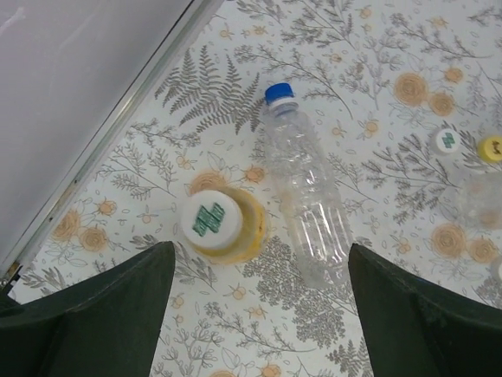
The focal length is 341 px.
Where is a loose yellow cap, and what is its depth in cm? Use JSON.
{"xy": [493, 149], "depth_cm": 38.2}
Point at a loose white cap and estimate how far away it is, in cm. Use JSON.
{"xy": [445, 141], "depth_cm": 38.2}
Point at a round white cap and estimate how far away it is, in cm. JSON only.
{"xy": [211, 221], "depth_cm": 16.8}
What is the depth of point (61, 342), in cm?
6.8
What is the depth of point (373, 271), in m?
0.118
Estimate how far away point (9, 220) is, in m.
0.393
